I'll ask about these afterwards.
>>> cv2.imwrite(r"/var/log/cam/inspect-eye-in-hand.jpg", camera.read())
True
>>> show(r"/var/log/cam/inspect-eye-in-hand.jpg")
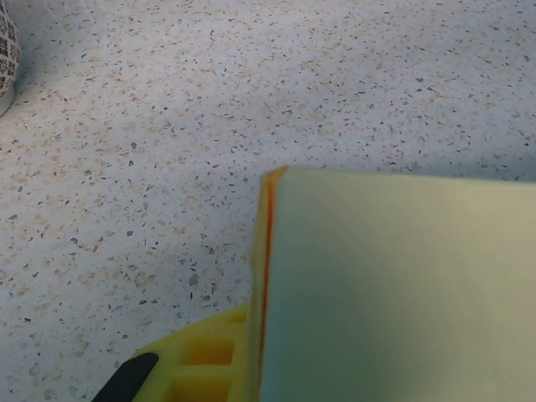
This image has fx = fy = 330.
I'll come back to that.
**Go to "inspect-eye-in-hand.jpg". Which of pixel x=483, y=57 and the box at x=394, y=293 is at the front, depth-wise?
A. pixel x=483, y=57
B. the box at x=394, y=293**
B

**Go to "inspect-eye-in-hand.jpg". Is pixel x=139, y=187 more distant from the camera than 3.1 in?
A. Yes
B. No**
A

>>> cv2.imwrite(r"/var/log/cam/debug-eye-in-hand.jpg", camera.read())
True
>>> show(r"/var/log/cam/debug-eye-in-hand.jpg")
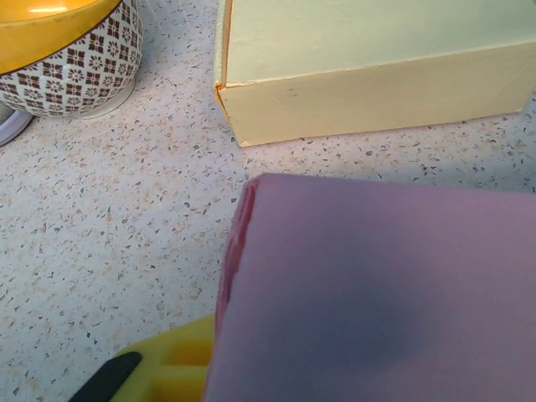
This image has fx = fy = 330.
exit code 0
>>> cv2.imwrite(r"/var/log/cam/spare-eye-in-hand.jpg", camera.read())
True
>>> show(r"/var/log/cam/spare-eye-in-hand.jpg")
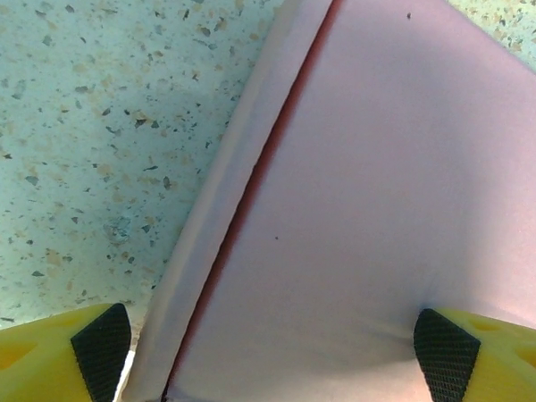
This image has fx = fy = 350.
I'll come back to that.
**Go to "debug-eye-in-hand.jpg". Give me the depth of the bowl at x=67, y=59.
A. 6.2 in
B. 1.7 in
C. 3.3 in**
A

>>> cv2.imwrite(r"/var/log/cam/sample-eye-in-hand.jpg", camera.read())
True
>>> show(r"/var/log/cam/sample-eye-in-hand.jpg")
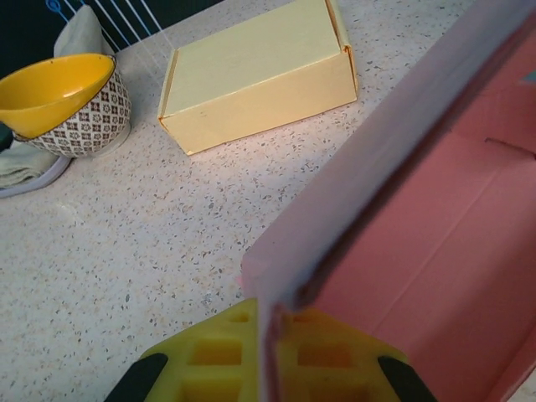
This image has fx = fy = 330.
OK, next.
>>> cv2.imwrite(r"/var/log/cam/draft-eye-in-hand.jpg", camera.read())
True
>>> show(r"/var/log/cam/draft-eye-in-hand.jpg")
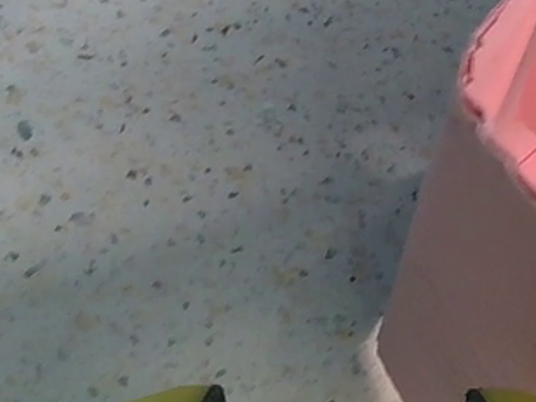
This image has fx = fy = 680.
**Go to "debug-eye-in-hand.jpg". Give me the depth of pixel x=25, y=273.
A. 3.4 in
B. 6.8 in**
B

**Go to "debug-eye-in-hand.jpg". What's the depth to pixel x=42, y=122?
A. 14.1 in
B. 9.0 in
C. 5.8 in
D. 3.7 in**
B

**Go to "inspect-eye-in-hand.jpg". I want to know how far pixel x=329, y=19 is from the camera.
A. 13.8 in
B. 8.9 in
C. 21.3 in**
B

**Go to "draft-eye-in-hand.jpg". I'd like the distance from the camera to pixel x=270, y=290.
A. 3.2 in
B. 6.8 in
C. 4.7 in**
B

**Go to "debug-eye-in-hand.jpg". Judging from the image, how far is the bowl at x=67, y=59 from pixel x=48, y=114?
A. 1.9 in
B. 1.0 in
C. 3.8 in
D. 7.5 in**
A

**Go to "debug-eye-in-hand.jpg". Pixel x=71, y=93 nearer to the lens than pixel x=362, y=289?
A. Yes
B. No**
B

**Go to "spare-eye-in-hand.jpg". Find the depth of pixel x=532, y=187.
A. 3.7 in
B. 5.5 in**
A

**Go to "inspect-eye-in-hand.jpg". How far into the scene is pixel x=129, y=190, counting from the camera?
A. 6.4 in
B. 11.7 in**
A

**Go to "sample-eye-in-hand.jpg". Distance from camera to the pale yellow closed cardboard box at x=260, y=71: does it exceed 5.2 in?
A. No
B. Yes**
B

